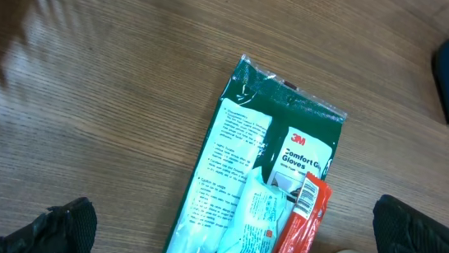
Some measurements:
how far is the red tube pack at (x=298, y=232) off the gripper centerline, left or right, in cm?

5.2cm right.

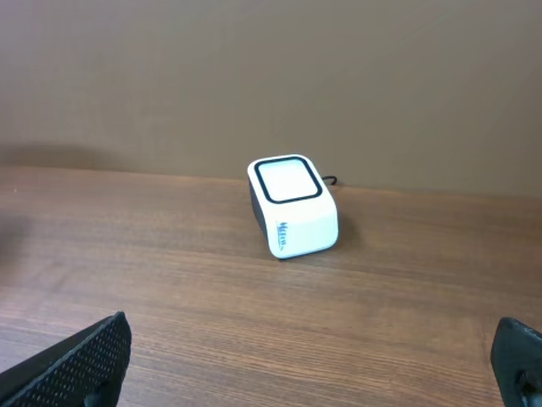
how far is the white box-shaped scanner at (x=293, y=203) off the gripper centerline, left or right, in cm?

2.3cm left.

